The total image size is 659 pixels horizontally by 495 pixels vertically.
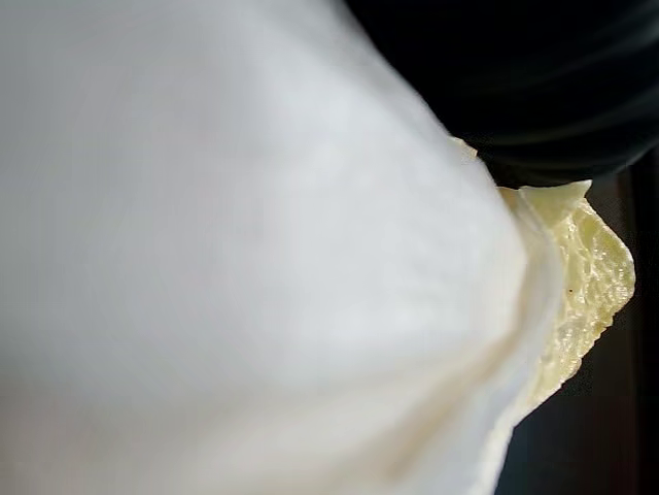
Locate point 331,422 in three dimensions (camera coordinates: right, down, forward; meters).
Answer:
(-0.002, 0.037, 0.069)

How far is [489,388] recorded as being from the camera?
90 mm

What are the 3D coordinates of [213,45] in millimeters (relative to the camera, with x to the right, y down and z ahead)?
(-24, -40, 60)

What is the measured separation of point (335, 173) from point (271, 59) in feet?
0.085

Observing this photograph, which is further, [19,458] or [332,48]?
[332,48]

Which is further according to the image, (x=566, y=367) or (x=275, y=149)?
(x=566, y=367)

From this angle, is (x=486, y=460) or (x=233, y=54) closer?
(x=233, y=54)

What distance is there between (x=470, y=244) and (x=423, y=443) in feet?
0.179

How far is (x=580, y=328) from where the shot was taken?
0.102 metres

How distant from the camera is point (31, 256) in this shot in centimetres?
4.8

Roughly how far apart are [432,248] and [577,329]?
6.1 centimetres

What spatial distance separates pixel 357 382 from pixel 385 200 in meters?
0.043

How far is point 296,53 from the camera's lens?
65 millimetres

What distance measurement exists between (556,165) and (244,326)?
7.4 centimetres

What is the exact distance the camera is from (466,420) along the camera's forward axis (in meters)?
0.085

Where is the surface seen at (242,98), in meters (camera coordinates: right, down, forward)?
(-0.020, -0.032, 0.063)

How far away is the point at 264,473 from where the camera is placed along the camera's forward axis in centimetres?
6.3

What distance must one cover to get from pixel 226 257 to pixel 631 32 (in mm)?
123

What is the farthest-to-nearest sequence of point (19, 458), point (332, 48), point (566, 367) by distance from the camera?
point (566, 367) > point (332, 48) > point (19, 458)

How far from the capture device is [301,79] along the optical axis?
0.215 ft

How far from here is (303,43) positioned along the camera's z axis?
6.5cm

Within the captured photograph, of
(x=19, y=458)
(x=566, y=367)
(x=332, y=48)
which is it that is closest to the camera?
(x=19, y=458)

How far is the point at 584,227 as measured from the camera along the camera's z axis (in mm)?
105
